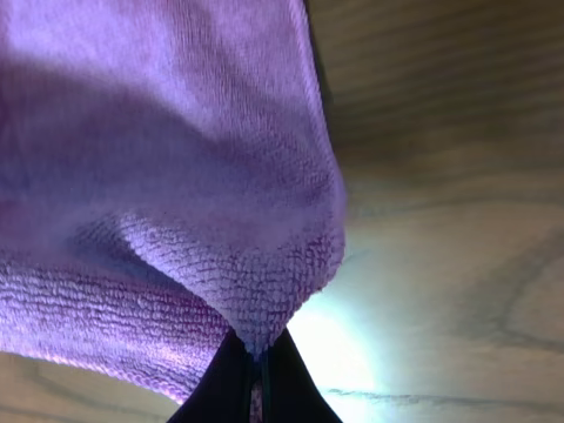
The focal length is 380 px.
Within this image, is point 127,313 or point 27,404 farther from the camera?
point 27,404

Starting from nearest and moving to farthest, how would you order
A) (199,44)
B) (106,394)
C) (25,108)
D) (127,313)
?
(127,313)
(199,44)
(25,108)
(106,394)

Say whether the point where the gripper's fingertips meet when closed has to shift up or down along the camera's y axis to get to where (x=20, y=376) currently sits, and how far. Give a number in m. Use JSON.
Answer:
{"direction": "down", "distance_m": 0.060}

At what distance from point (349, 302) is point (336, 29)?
0.104 meters

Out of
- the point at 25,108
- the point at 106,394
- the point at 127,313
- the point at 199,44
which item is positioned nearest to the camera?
the point at 127,313

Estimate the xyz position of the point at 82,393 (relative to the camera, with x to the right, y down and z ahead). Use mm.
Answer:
(-108, 98, 198)

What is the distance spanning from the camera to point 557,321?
0.142 meters

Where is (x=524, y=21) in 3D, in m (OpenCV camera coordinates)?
(0.077, -0.061, 0.126)

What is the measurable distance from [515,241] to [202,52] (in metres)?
0.134

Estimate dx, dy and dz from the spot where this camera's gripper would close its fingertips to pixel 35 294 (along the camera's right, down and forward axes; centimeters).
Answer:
(-7.3, -0.8, 2.3)

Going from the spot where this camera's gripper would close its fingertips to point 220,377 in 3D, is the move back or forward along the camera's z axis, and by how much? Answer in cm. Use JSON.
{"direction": "back", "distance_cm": 3.1}

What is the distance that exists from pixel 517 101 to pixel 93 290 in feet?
0.495

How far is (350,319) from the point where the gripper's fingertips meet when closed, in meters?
0.073

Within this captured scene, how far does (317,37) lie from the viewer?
0.140 metres

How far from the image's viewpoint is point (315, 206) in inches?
5.76

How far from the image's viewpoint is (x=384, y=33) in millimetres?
135

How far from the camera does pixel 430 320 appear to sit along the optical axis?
151 mm

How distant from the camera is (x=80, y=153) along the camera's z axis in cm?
16.4

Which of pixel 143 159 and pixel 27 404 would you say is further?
pixel 27 404

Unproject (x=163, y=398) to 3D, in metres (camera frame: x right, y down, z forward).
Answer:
(-0.059, 0.094, 0.186)

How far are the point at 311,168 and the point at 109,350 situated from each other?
95 millimetres

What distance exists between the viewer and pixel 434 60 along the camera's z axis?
0.133 metres

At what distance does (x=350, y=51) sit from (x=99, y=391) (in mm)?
204

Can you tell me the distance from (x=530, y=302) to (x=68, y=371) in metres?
0.218

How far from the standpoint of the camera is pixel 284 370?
0.218 ft

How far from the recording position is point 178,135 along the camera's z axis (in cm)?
15.5

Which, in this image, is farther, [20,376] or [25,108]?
[20,376]
